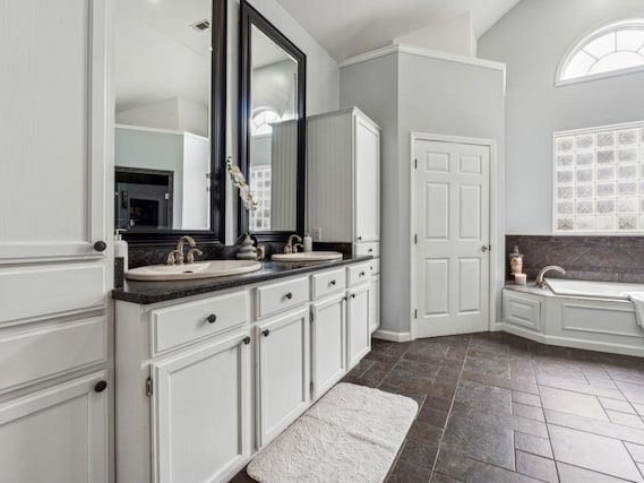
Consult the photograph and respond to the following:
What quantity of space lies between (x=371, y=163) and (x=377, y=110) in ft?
2.18

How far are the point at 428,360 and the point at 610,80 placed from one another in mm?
4092

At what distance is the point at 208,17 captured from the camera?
204 cm

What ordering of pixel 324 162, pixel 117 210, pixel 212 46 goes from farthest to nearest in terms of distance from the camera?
pixel 324 162
pixel 212 46
pixel 117 210

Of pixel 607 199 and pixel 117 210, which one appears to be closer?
pixel 117 210

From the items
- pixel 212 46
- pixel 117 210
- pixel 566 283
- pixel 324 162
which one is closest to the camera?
pixel 117 210

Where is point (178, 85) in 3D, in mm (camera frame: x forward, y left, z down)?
(1859, 811, -887)

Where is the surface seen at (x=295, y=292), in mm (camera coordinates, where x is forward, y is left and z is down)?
(1769, 139, 280)

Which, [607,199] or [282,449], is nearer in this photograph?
[282,449]

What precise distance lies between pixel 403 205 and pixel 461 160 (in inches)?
32.8

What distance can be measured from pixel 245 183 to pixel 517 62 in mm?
4317

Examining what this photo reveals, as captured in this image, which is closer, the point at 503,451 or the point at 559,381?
the point at 503,451

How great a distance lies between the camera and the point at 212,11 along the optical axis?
2.06 m

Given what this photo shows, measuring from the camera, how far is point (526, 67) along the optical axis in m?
4.19

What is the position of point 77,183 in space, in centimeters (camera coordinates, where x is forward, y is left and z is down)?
(107, 78, -19)

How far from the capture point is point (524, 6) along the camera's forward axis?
4.19m

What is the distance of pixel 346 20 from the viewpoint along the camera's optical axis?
3130 millimetres

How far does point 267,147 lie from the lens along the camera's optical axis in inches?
101

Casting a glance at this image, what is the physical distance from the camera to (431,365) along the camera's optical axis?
2.61 m

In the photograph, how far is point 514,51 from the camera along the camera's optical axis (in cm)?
426

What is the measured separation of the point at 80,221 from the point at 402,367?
2.37m

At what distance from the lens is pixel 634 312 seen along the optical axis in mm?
2727

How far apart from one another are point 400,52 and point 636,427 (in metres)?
3.45
